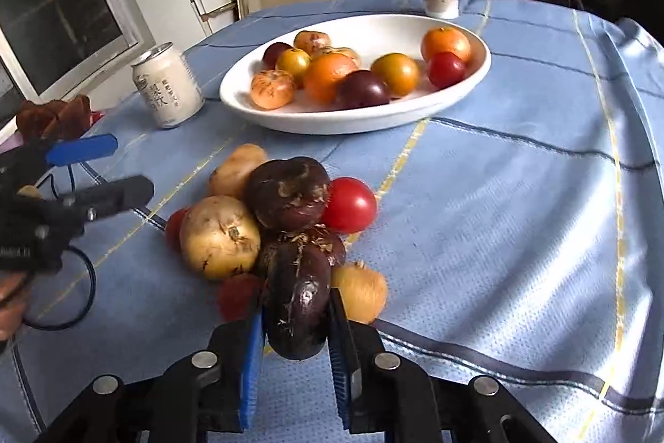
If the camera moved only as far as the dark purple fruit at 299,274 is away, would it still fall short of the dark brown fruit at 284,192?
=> yes
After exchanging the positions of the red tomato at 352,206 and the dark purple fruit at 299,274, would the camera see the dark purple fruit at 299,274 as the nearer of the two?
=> no
